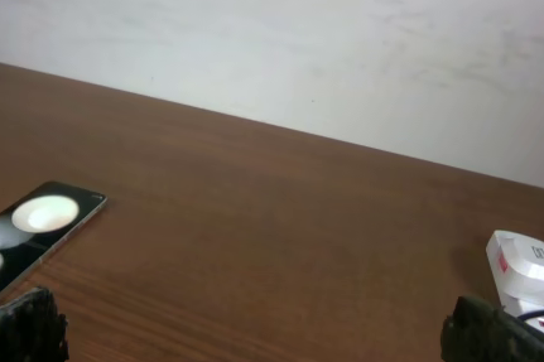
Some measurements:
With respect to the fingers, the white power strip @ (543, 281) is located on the right.
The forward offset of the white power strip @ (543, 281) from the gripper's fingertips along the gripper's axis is 0.177 meters.
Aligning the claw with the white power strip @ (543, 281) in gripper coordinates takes 0.220 meters right and 0.144 meters down.
